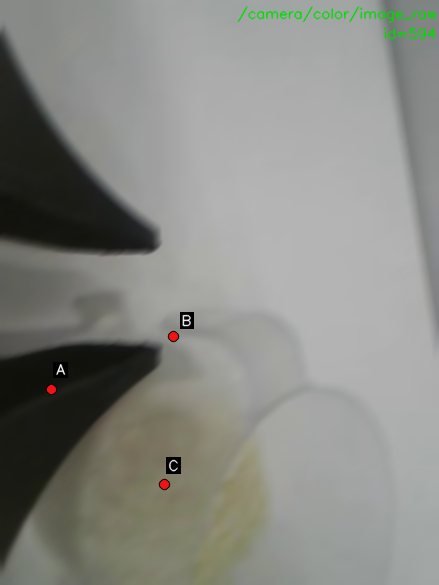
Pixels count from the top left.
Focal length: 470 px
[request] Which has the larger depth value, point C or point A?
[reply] Point C is the farther one.
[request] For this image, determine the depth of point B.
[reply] Around 174 millimetres.
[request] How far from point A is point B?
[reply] Around 98 millimetres, point to point.
